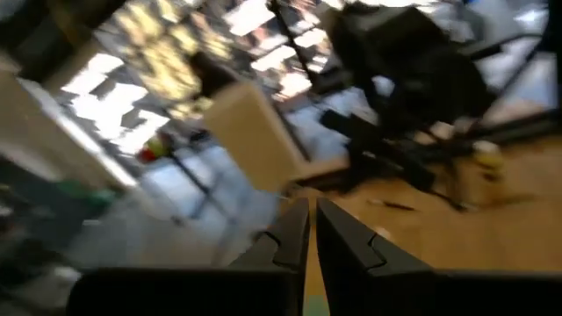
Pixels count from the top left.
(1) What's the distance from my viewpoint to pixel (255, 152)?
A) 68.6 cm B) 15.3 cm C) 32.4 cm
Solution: A)
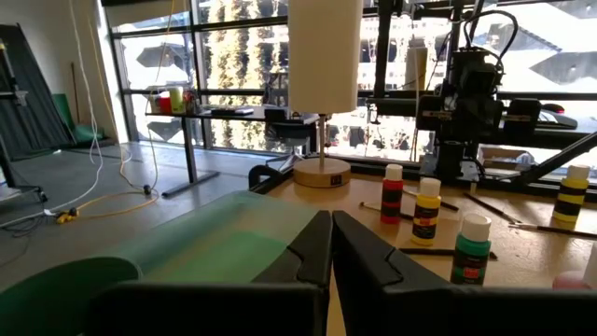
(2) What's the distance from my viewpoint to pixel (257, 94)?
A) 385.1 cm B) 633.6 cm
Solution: A)
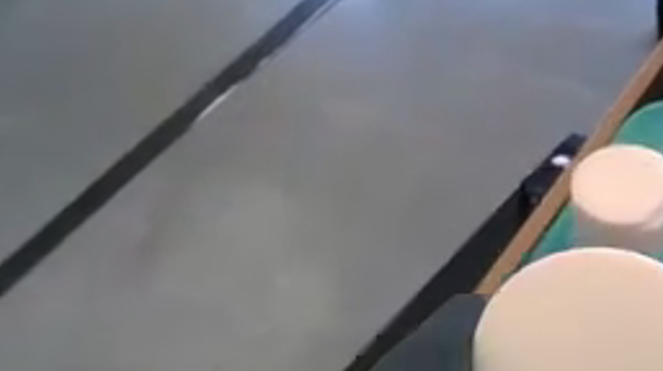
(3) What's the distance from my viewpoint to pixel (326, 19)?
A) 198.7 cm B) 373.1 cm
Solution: A)
